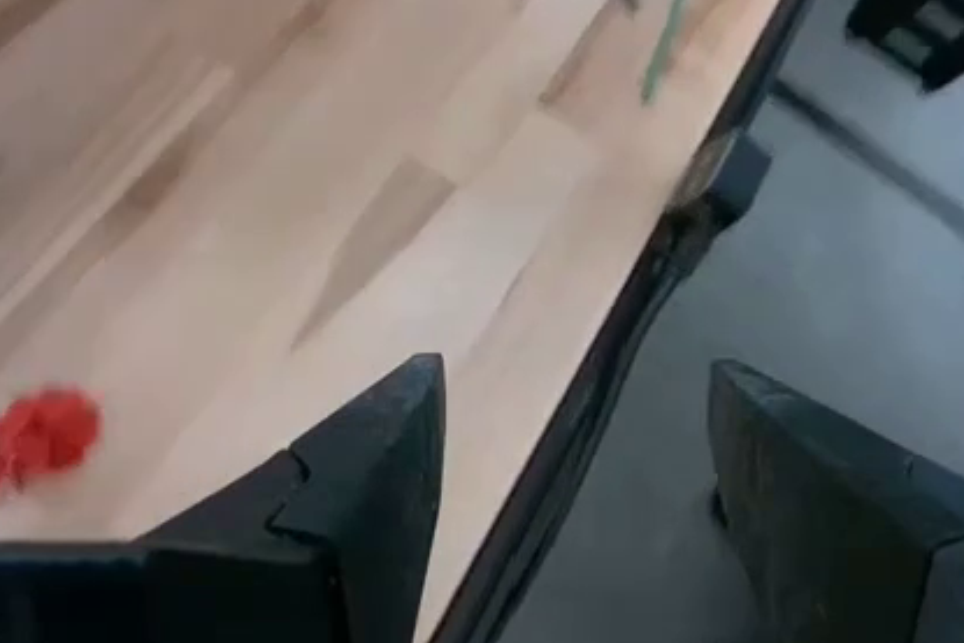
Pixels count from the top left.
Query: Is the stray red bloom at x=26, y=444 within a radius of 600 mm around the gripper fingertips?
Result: Yes
